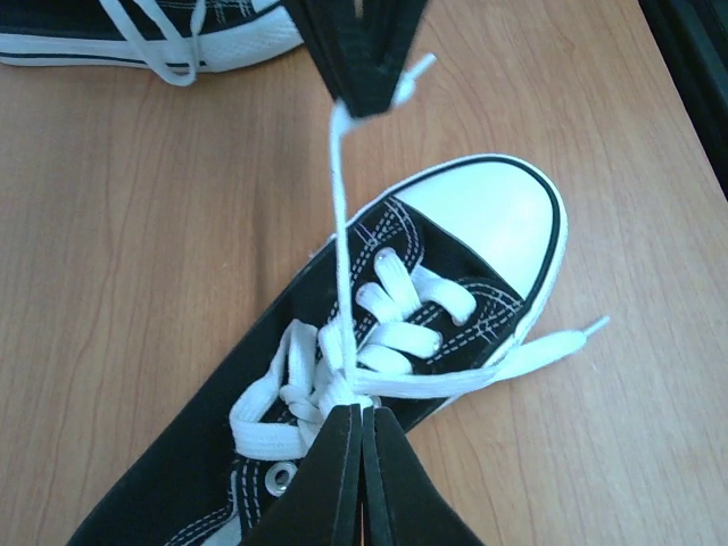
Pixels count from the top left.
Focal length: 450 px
Operator: Work out which of the point at (579, 263) and the point at (213, 490) is closer to the camera.
Robot: point at (213, 490)
Operator: Tell me the distance from the viewpoint to the point at (666, 408). Use mm.
Robot: 184
Operator: Tell me the distance from the viewpoint to the point at (68, 206). Use mm.
Robot: 252
Operator: Need the farther of the point at (386, 267) and the point at (542, 26) from the camera.
Robot: point at (542, 26)
Operator: distance from camera to the point at (17, 113)? Use mm.
Robot: 282
Operator: Say how far the point at (666, 408) is from the point at (17, 113). Use mm.
Robot: 395
